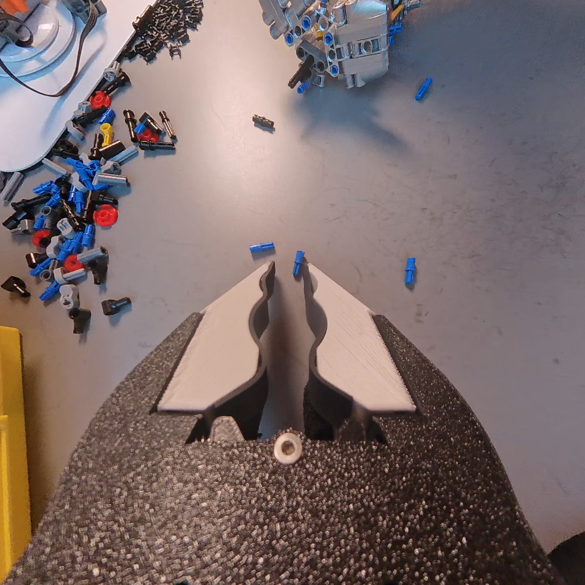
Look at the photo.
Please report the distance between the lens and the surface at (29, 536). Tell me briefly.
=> Maybe 128 mm.
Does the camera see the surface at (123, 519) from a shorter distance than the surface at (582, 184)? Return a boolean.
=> true
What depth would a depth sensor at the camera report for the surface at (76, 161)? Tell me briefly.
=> 180 mm, roughly.
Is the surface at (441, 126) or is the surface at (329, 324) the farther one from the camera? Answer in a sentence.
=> The farther one is the surface at (441, 126).
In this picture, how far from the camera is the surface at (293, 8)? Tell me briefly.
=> 148 mm or so.
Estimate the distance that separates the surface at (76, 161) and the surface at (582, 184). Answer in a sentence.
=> It comes to 346 mm.
